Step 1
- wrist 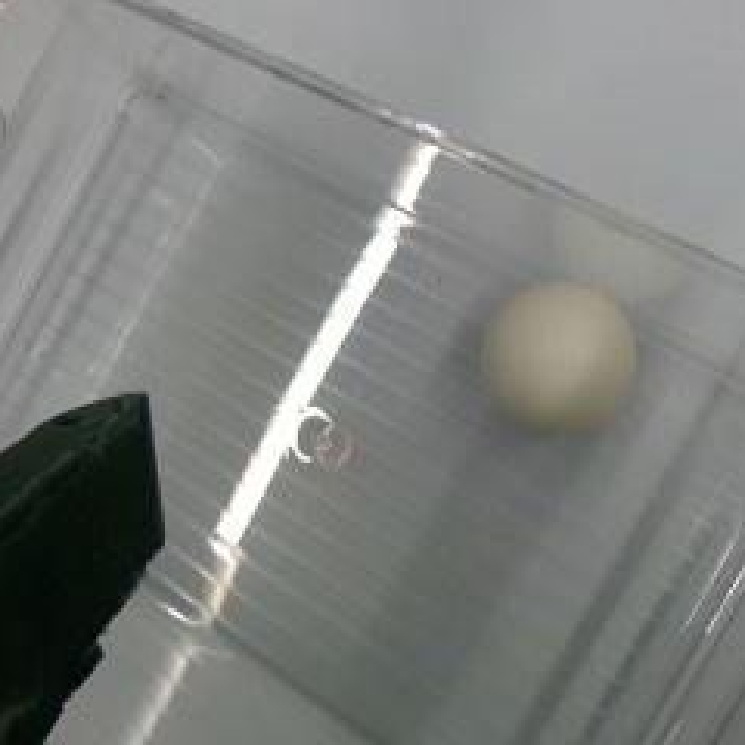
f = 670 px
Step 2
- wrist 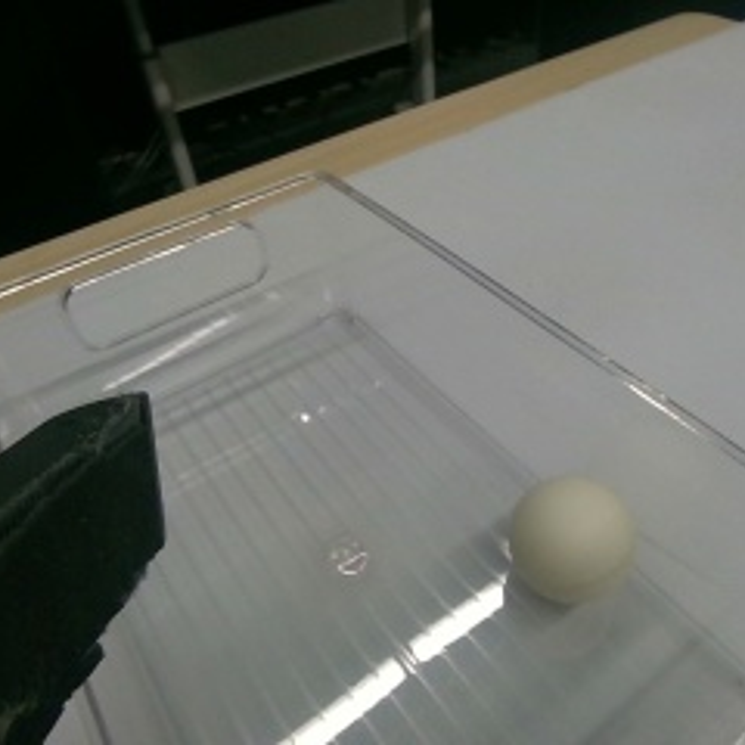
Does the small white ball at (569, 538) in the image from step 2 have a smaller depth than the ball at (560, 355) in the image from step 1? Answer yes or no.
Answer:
No
